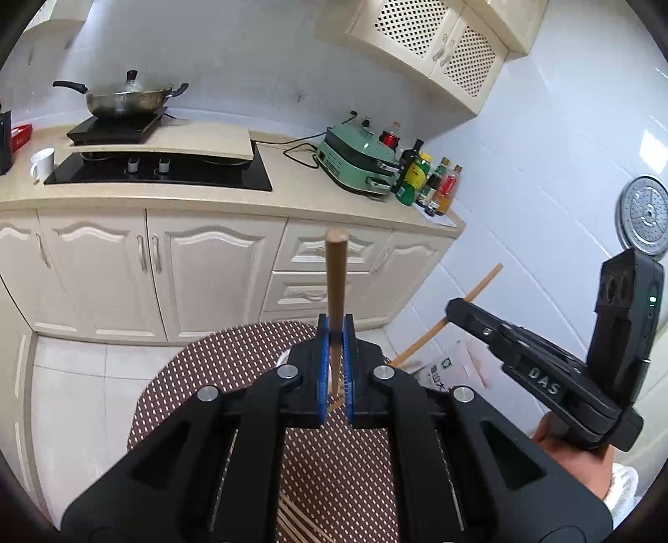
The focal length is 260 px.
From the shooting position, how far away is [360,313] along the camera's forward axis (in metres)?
1.26

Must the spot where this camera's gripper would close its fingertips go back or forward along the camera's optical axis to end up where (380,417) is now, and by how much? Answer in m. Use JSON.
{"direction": "back", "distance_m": 0.067}

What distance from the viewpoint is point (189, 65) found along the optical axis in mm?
678

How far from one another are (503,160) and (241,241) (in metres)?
1.07

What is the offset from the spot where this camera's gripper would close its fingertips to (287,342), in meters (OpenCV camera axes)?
(-0.091, 0.125, 0.332)

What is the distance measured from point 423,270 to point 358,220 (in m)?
0.56

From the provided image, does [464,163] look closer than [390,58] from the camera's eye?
No

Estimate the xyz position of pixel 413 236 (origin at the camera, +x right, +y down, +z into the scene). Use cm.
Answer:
(31.0, -8.6, 98.2)

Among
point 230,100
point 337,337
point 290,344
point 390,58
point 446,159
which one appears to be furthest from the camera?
point 446,159

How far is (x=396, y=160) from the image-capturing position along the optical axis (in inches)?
34.63

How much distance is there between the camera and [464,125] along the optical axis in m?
1.03

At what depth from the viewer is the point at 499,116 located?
85.3 centimetres

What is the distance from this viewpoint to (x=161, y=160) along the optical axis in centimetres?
55.0

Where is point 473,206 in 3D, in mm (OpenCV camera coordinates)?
(621, -230, 1028)

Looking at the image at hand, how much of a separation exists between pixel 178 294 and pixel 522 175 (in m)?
1.36

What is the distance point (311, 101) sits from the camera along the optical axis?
3.256ft

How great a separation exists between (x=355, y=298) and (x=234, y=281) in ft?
1.82

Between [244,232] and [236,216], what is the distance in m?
0.06

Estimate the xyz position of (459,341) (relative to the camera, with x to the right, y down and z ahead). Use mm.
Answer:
(542, 363, 995)

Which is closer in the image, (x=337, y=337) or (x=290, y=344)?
(x=337, y=337)

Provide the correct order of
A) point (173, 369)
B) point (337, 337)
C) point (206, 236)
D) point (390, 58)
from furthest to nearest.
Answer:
point (390, 58)
point (206, 236)
point (173, 369)
point (337, 337)

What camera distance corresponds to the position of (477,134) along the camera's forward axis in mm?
976

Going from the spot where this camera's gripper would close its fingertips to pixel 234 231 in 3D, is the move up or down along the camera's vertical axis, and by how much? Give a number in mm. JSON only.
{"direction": "up", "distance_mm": 108}

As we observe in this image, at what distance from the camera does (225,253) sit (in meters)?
0.71

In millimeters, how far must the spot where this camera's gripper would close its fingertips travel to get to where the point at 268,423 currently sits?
78

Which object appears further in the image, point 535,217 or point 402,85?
point 402,85

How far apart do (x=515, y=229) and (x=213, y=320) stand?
1.25 metres
